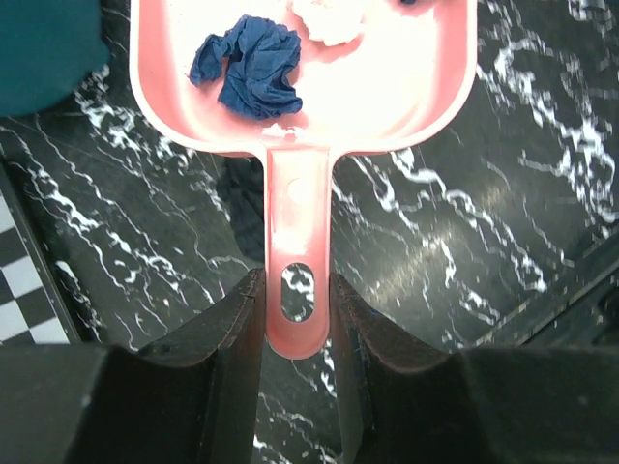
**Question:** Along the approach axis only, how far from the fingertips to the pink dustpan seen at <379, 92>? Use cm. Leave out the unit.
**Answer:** 6.7

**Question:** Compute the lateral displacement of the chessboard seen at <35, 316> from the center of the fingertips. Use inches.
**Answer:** left by 11.4

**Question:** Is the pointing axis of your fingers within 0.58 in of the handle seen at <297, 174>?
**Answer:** No.

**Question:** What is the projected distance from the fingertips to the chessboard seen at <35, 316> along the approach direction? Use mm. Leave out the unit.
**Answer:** 111

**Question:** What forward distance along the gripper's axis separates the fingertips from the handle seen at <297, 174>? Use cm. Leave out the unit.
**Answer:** 2.4

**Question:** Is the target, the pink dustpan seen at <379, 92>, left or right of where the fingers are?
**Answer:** right

